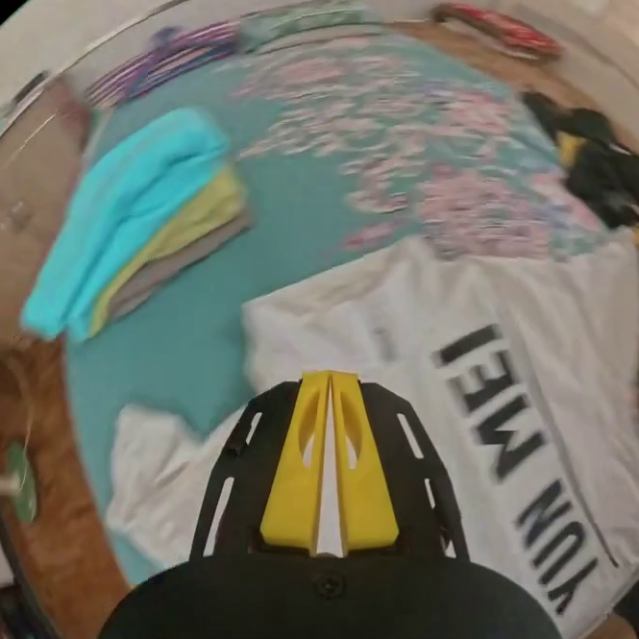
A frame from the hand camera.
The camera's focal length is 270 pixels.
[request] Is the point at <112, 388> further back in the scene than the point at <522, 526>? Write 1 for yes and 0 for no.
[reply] 1
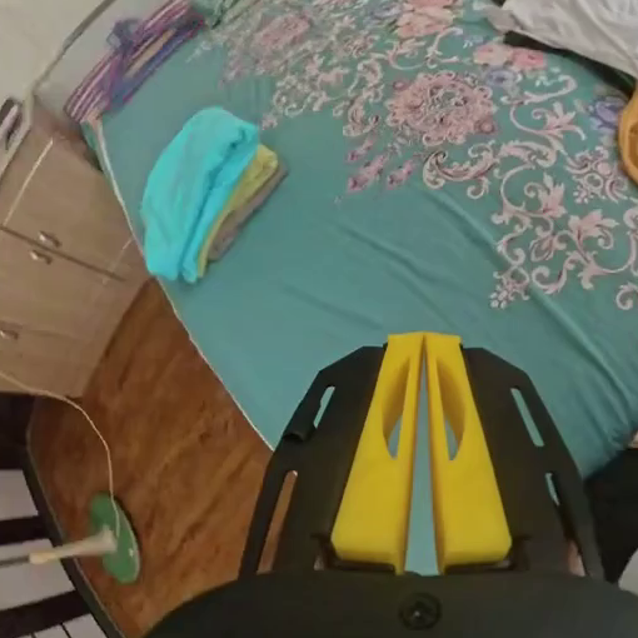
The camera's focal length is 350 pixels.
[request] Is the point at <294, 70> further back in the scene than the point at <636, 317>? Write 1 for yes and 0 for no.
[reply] 1
